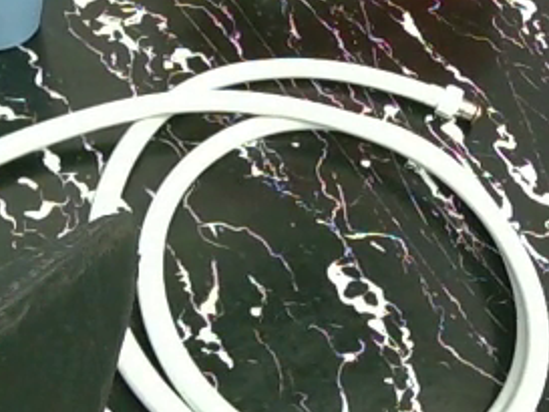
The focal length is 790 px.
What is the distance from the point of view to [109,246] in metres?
0.140

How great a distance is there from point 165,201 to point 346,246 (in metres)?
0.112

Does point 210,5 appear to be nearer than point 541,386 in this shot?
No

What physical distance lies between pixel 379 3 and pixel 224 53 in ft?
0.494

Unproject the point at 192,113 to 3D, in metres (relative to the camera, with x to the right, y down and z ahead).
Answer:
(-0.053, -0.061, 0.520)

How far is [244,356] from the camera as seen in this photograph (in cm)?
43.3

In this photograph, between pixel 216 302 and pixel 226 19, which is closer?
pixel 216 302

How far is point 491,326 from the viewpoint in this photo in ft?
1.556

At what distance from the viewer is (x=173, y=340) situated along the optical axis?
41.3 cm

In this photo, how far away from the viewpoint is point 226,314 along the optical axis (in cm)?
44.5

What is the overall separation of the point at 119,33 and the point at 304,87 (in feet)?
0.434

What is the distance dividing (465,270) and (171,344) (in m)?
0.193

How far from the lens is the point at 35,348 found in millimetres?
112

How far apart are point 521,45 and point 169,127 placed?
1.030 feet

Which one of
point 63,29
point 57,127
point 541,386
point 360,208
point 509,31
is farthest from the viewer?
point 509,31

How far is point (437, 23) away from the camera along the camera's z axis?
62.7cm

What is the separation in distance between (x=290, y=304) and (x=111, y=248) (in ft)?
1.053

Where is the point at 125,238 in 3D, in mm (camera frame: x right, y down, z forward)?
(-27, 6, 150)

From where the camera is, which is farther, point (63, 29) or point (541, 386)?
point (63, 29)

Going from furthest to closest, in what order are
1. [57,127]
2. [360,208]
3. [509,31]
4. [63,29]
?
[509,31] > [63,29] > [360,208] > [57,127]

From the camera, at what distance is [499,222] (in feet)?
1.606

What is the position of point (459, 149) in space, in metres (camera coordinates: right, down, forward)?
(0.133, -0.040, 0.552)

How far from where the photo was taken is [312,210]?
19.54 inches
